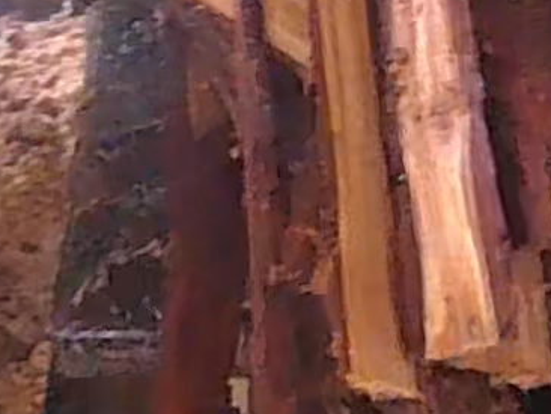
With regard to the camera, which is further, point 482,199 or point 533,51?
point 533,51

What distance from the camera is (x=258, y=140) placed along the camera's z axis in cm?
63.8

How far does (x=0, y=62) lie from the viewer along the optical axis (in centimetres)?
175.3

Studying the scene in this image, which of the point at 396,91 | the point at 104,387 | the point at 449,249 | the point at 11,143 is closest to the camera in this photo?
the point at 449,249

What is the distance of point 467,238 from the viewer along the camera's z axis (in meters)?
0.543

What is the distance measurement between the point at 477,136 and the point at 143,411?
0.921 metres

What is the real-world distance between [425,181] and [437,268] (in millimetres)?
62

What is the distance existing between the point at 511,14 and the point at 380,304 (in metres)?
0.249

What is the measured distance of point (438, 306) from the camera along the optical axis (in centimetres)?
53.2

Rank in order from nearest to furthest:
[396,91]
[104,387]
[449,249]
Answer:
1. [449,249]
2. [396,91]
3. [104,387]

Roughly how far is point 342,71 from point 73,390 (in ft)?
2.865

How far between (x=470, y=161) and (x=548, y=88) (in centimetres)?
8.5

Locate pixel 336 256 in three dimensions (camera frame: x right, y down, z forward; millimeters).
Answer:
(34, 28, 540)

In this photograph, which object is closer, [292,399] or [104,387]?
[292,399]

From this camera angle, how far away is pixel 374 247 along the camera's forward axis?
56.3 centimetres

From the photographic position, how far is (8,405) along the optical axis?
56.49 inches

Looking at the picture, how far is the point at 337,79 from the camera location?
2.039 feet

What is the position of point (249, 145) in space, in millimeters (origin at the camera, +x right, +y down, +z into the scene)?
(-17, -41, 638)

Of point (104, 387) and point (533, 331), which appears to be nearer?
point (533, 331)

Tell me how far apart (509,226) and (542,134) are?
0.245ft

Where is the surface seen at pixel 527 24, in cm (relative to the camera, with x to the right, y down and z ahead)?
(17.4, -12.6, 65.5)

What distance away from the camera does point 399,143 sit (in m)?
0.605

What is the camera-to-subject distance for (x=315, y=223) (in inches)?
21.92
